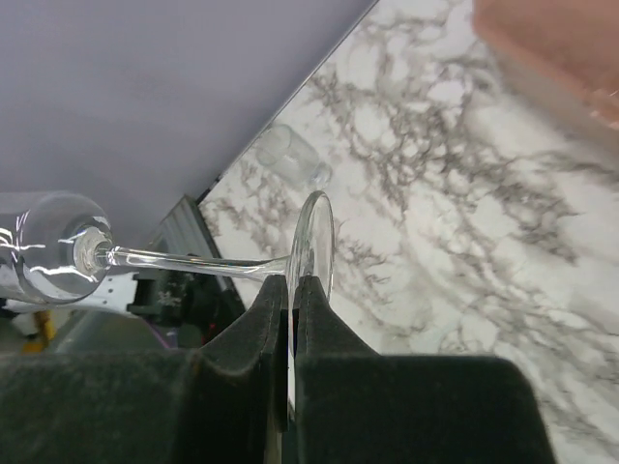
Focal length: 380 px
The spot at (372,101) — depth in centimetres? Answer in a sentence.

It's 61.9 centimetres away.

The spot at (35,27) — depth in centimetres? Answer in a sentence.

It's 54.2 centimetres away.

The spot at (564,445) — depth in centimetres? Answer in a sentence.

It's 34.7 centimetres away.

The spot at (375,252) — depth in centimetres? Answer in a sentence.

It's 52.6 centimetres away.

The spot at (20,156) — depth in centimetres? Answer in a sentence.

It's 63.8 centimetres away.

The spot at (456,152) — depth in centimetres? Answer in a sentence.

It's 50.4 centimetres away.

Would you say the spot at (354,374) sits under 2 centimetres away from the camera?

no

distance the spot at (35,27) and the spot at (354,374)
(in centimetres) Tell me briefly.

About 72.0 centimetres.

